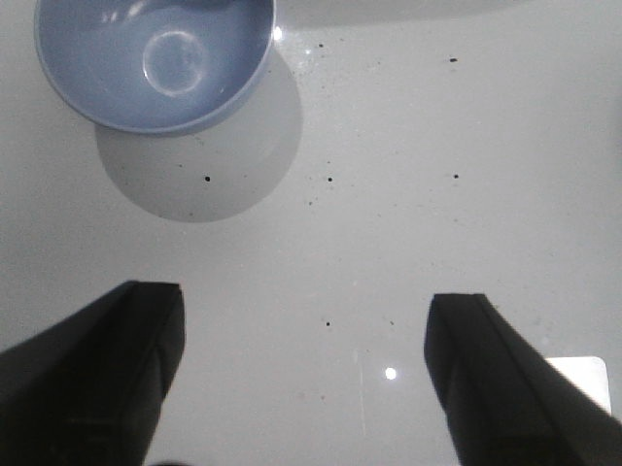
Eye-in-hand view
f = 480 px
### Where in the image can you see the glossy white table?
(437,146)

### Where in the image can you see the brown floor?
There isn't a brown floor in this view.

